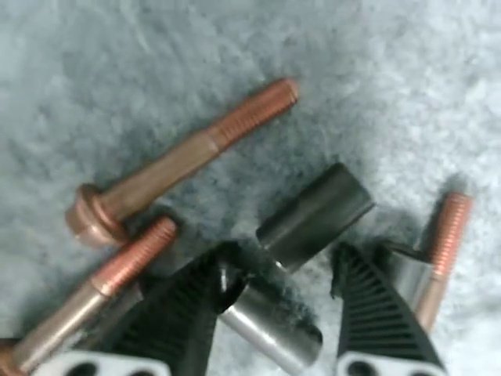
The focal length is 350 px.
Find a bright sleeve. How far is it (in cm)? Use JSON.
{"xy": [270, 325], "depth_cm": 10.9}
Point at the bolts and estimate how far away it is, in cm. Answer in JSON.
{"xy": [180, 161], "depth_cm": 9.5}
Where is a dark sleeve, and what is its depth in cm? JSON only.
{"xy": [317, 215], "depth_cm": 10.2}
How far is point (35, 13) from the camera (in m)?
0.09
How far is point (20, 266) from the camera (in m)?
0.11
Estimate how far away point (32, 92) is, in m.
0.09
